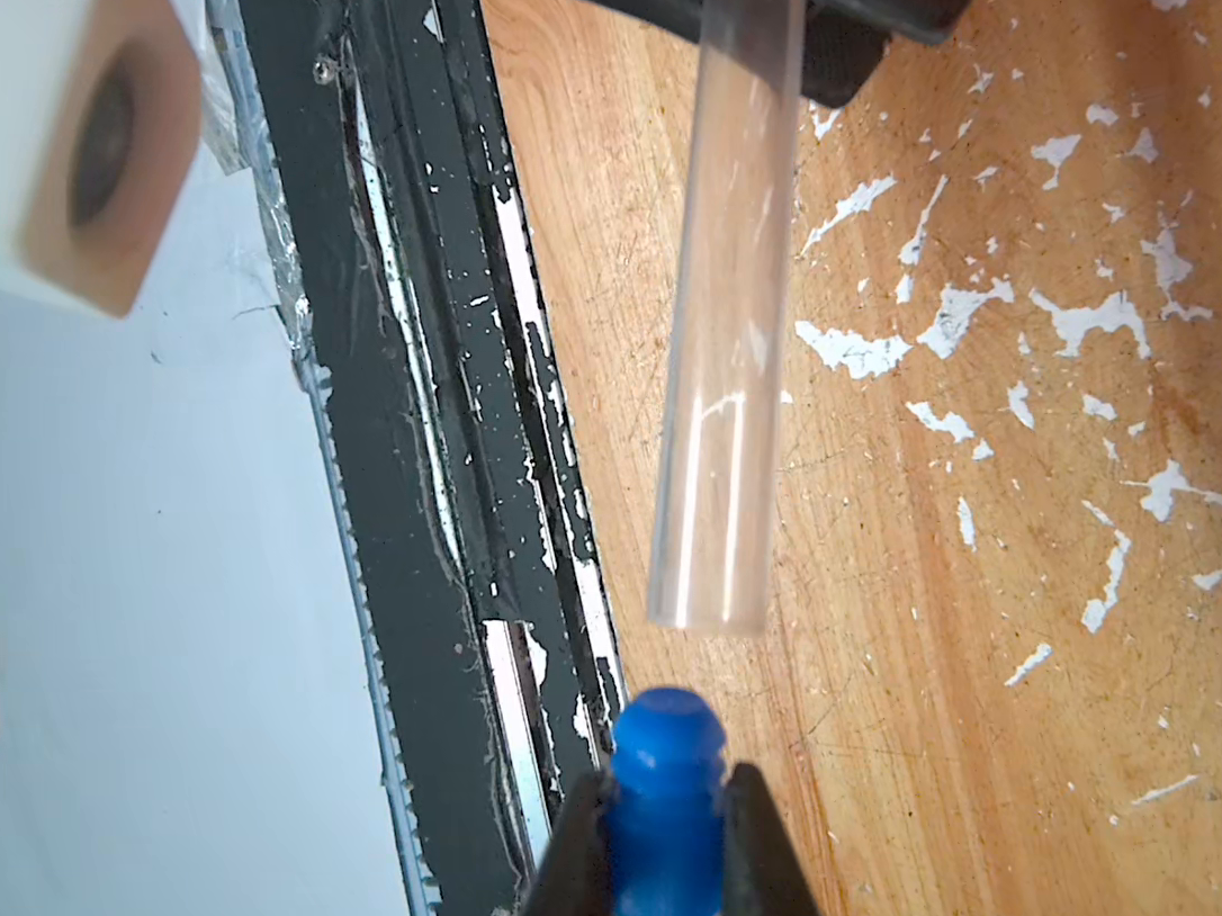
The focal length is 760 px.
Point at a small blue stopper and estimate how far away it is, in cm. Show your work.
Location: (665, 768)
Edge pixels: (609, 809), (720, 812)
Apparent span = √((720 - 609)² + (812 - 809)²) = 111 px
Physical span ≈ 1.3 cm
Depth = focal length × physical span / apparent span = 760 × 1.3 / 111 = 8.9 cm
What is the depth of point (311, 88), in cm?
33.6
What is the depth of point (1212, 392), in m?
0.23
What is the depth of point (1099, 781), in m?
0.24
